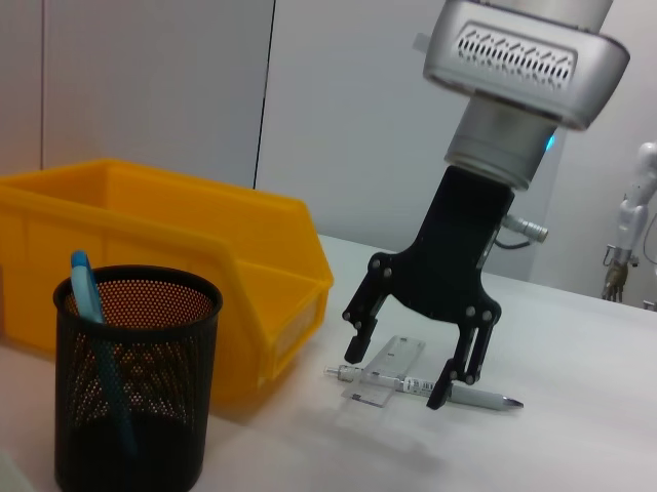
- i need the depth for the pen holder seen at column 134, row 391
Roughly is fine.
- approx. 30 centimetres
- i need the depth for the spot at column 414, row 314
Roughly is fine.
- approx. 63 centimetres
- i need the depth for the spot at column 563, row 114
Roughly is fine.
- approx. 29 centimetres
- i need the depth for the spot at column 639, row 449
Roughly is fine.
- approx. 45 centimetres
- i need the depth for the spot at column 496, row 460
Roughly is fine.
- approx. 41 centimetres
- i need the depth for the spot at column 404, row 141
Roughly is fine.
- approx. 83 centimetres
